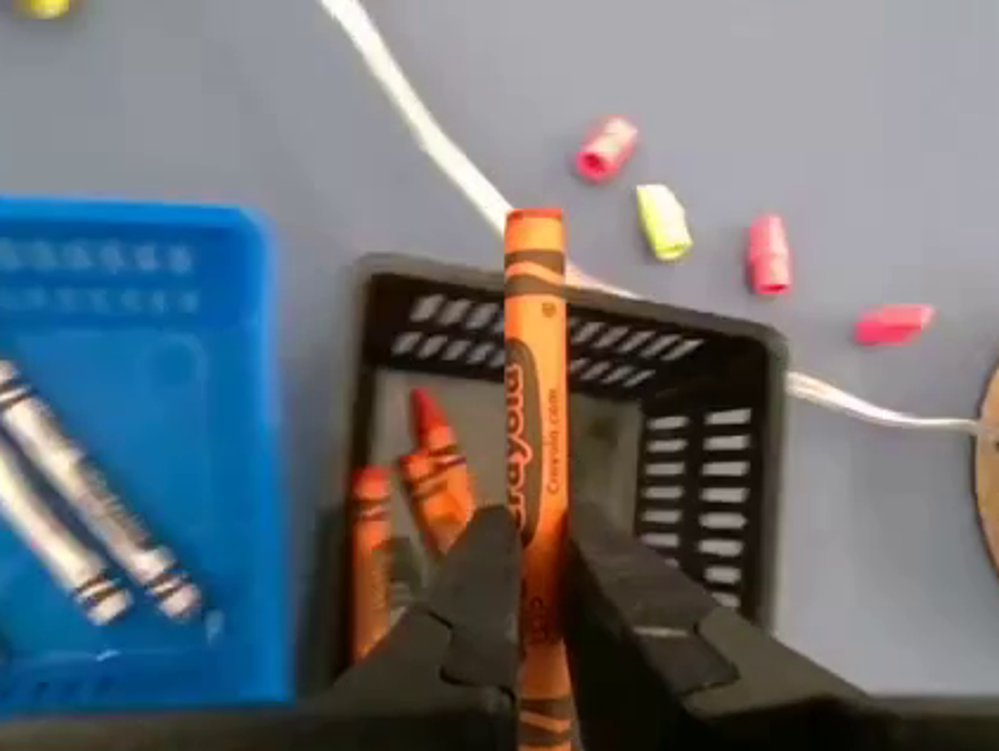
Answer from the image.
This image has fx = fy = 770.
Query: Could you estimate how far the orange crayon at (538, 233) is from the fingertips of the gripper?
Result: 45 mm
Query: Could you estimate how far the blue tray at (112, 292) is from the fingertips of the gripper?
Result: 130 mm
